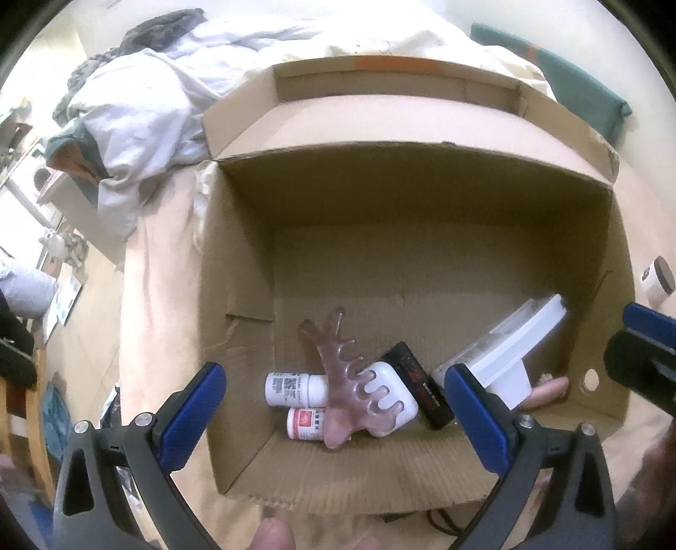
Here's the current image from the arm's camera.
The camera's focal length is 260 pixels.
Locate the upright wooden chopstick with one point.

Not in this picture

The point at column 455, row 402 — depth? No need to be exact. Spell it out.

Ten centimetres

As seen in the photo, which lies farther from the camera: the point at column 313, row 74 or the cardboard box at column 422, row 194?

The point at column 313, row 74

